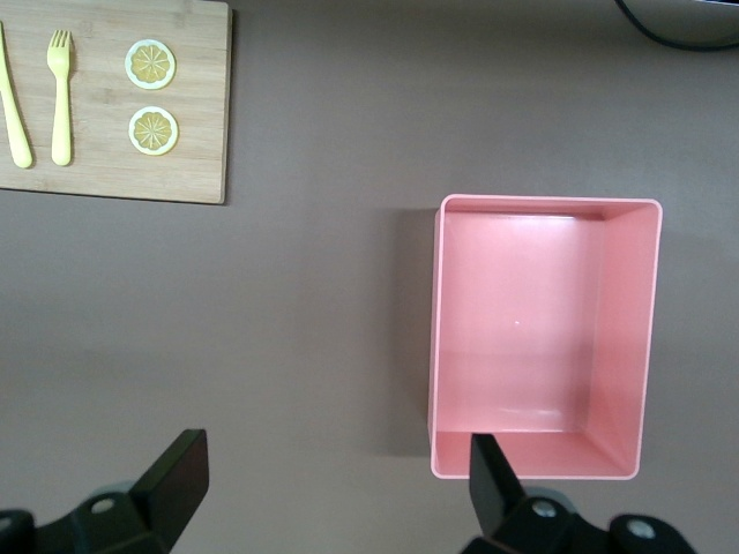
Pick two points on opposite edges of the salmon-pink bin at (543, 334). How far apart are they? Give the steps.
Real span ≈ 25.0 cm
Edges: (431, 335), (650, 342)
Span in the image = √((650 − 431)² + (342 − 335)²) = 219 px
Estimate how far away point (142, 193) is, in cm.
56.0
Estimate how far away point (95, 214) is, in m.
0.57
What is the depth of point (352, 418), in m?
0.61
